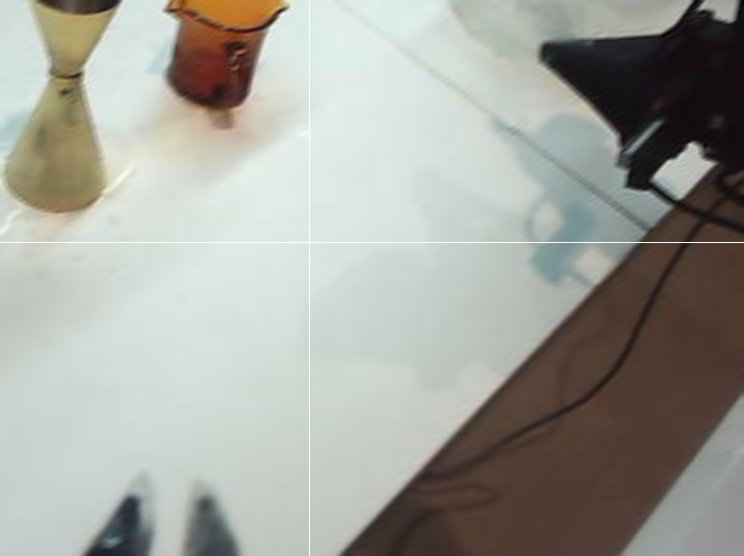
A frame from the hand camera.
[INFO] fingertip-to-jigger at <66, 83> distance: 35.7 centimetres
